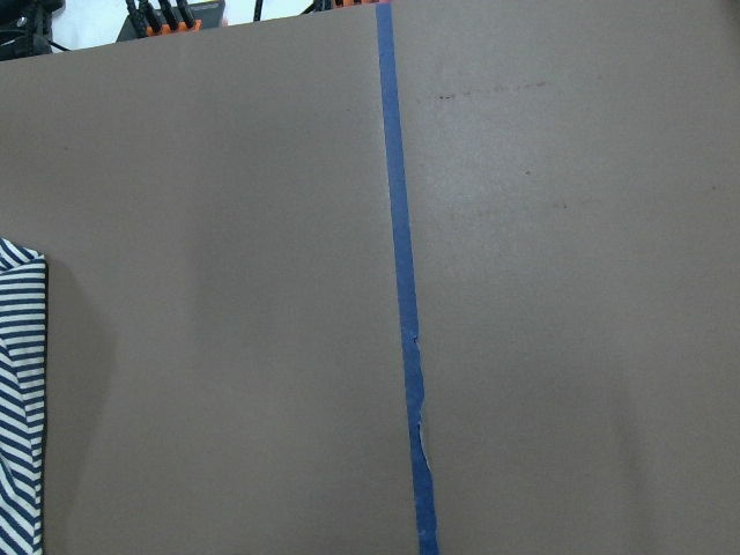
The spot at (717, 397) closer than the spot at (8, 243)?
yes
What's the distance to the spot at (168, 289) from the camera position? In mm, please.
319 mm
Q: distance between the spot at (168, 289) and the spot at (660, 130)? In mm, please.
305 mm
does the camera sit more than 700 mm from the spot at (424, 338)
no
